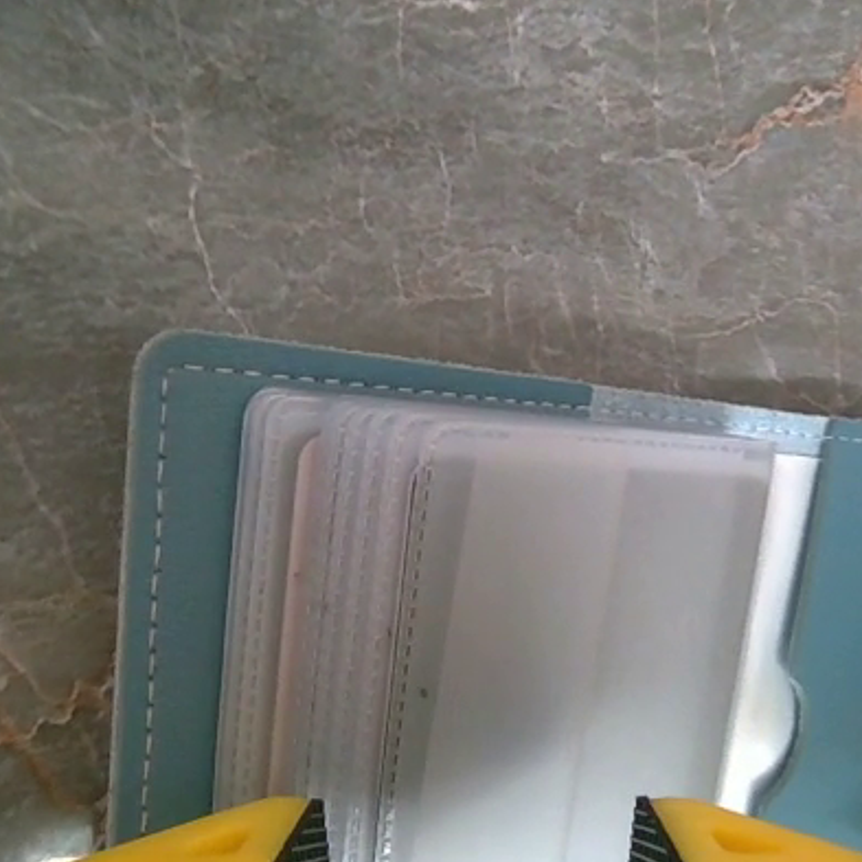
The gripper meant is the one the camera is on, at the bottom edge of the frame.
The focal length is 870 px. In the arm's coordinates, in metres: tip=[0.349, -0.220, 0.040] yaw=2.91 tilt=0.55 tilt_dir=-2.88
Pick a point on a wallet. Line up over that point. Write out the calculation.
Wallet: at (474, 606)
Spot straight below the gripper: (412, 771)
Gap right in the image ≈ 0.009 m
Gap up in the image ≈ 0.021 m
Image right, in the arm's axes = (cos(yaw), sin(yaw)) = (cos(2.91), sin(2.91)) = (-0.973, 0.230)
Image up, in the arm's axes = (-sin(yaw), cos(yaw)) = (-0.230, -0.973)
Move = gap right × image right + gap up × image up = 0.009 × (-0.973, 0.230) + 0.021 × (-0.230, -0.973) = (-0.014, -0.018) m
New position = tip + move = (0.349, -0.220) + (-0.014, -0.018) = (0.335, -0.238) m
Length of the move = √((-0.014)² + (-0.018)²) = 0.023 m
Lined up before moving (within 0.02 m)? 0.023 ≥ 0.02, so no
